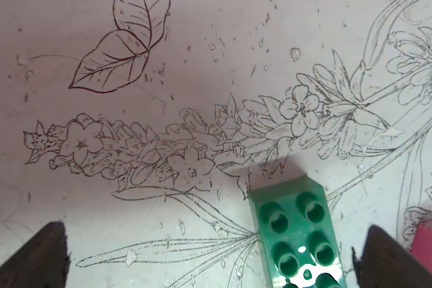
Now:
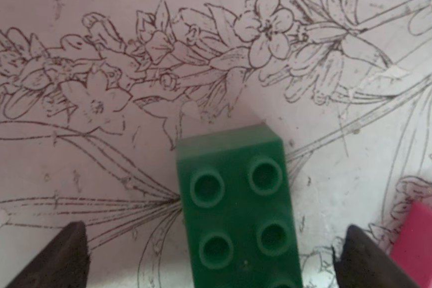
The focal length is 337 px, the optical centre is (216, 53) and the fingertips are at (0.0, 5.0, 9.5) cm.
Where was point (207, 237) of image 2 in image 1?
[283, 258]
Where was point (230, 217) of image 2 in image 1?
[296, 242]
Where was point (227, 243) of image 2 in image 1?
[296, 261]
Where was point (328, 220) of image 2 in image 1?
[357, 244]
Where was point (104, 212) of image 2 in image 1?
[201, 248]
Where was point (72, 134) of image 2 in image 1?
[176, 193]
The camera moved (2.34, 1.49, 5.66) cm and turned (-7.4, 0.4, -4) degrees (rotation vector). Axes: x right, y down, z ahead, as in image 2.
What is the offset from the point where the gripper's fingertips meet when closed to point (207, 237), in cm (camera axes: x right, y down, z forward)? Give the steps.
Same point in image 1: (283, 258)
Lens distortion: small
Without the rotation = (283, 258) rotated by (7.4, -0.4, 4) degrees = (264, 206)
Parallax in x = 264 - 207 = 57 px
Pixels from centre = 264 - 216 = 48 px
Depth = (focal length * move right - pixels from centre * move ahead) / parallax = (337 * 2.34 - 48 * 5.66) / 57 = (788.58 - 271.68) / 57 = 516.9 / 57 = 9.1 cm
Right of the camera ~ -0.2 cm
Down from the camera ~ 4.6 cm
Offset = (right, down, depth) - fingertips = (-0.2, 4.6, 9.1) - (0.0, 5.0, 9.5) = (-0.2, -0.4, -0.4) cm
If I closed now, would that point be between the fingertips? yes
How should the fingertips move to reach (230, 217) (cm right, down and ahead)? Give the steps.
Same point in image 1: (296, 242)
Lens distortion: small
Without the rotation = (296, 242) rotated by (7.4, -0.4, 4) degrees = (278, 193)
Parallax in x = 278 - 230 = 48 px
Pixels from centre = 278 - 216 = 62 px
Depth = (focal length * move right - pixels from centre * move ahead) / parallax = (337 * 2.34 - 62 * 5.66) / 48 = (788.58 - 350.92) / 48 = 437.66 / 48 = 9.1 cm
Right of the camera ~ 0.4 cm
Down from the camera ~ 4.2 cm
Offset = (right, down, depth) - fingertips = (0.4, 4.2, 9.1) - (0.0, 5.0, 9.5) = (0.4, -0.8, -0.4) cm
If I closed now, would that point be between the fingertips? yes
